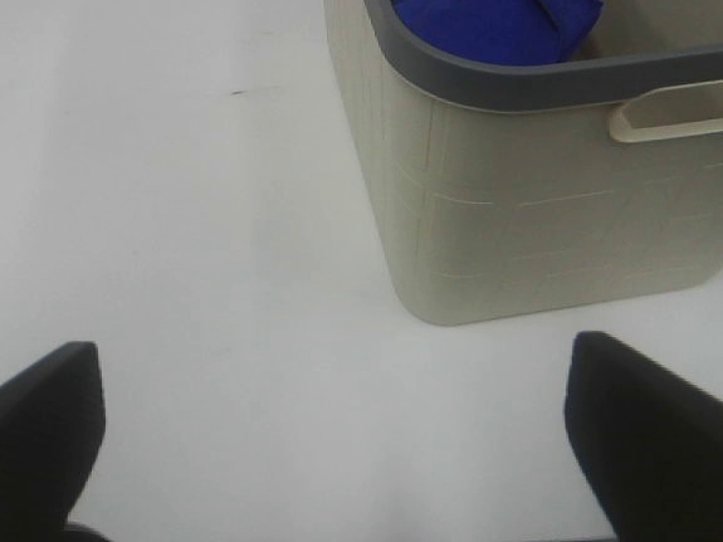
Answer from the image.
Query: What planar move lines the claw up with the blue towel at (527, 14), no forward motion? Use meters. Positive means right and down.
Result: 0.14, -0.05
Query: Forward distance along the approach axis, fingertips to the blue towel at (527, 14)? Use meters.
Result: 0.36
